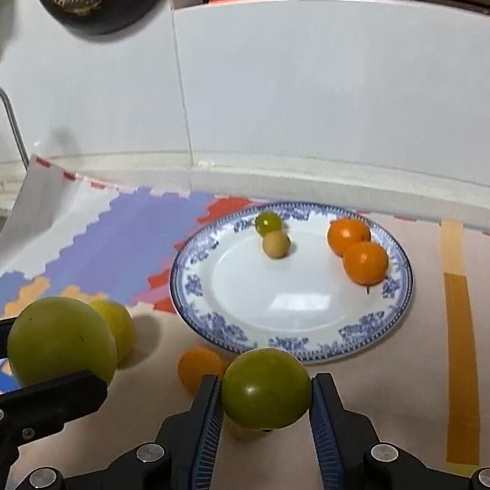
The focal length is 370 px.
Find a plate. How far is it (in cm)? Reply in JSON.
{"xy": [298, 304], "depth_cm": 30.7}
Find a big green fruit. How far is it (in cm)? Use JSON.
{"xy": [265, 387], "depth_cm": 10.5}
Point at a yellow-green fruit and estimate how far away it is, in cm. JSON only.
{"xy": [58, 336], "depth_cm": 12.9}
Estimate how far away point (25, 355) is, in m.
0.122
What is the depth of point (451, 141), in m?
0.326
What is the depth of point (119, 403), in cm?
24.2
